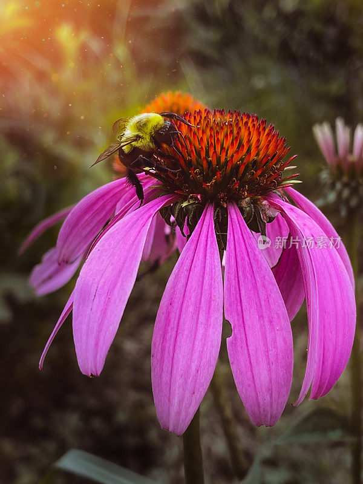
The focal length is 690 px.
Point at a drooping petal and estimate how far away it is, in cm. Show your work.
Position in the image: (187, 328)
Edge pixels: (171, 430), (209, 205)
Apparent size = √((209 - 171)² + (430 - 205)²) = 228 px
True size ≈ 4.3 cm
Distance from the camera = focal length · true size / apparent size = 690 · 4.3 / 228 = 13.0 cm
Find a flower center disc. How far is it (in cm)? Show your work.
Position in the image: (224, 156)
Edge pixels: (163, 159), (293, 156)
Apparent size = √((293 - 163)² + (159 - 156)²) = 130 px
True size ≈ 3.0 cm
Distance from the camera = focal length · true size / apparent size = 690 · 3.0 / 130 = 15.9 cm
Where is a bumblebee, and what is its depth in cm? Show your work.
Position in the image: (143, 144)
Edge pixels: (124, 164), (169, 112)
Apparent size = √((169 - 124)² + (164 - 112)²) = 69 px
True size ≈ 1.6 cm
Distance from the camera = focal length · true size / apparent size = 690 · 1.6 / 69 = 16.0 cm
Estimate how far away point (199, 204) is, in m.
0.151
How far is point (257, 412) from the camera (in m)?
0.127
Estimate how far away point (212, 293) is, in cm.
13.4
